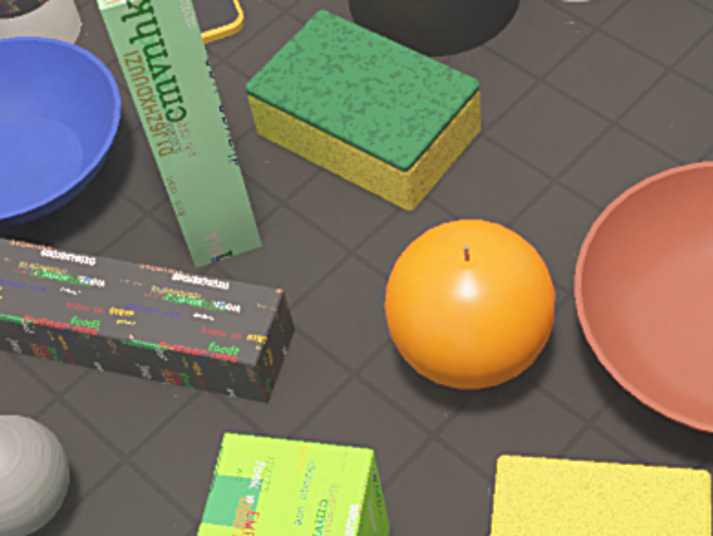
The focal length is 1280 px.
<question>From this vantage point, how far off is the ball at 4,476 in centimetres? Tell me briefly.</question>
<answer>Around 57.1 cm.</answer>
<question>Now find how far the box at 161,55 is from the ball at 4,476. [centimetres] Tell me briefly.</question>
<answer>approx 19.7 cm</answer>
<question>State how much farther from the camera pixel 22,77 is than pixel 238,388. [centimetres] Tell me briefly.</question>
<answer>Looks like 12.5 cm.</answer>
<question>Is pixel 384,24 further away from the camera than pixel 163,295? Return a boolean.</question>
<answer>True</answer>
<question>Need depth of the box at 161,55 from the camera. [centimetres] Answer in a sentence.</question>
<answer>I'd say 56.6 cm.</answer>
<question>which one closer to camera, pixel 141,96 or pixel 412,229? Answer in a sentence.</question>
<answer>That's pixel 141,96.</answer>
